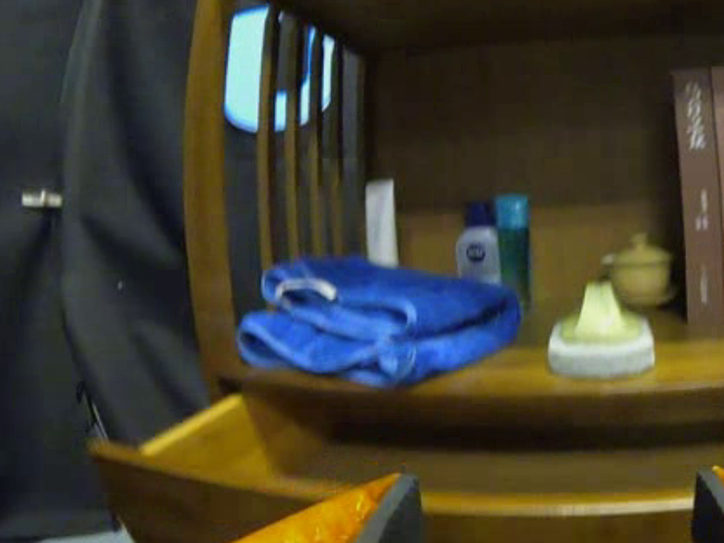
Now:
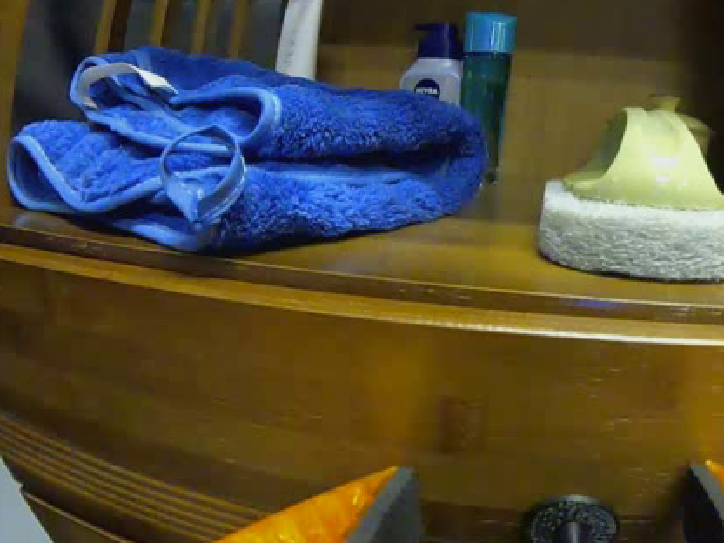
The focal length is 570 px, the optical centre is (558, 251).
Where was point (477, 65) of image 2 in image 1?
[507, 233]
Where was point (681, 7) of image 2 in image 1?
[645, 158]
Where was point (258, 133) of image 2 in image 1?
[408, 327]
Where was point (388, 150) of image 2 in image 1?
[468, 320]
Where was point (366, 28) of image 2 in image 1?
[422, 199]
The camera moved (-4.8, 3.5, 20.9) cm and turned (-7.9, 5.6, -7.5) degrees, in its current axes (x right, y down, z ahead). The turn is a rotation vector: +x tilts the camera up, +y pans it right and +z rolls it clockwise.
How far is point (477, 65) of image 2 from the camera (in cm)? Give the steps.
In image 1: (507, 233)
Lens distortion: too large to triangulate
Estimated depth ≈ 38.7 cm
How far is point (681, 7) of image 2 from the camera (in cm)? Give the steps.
In image 1: (645, 158)
Lens distortion: too large to triangulate
Estimated depth ≈ 45.6 cm
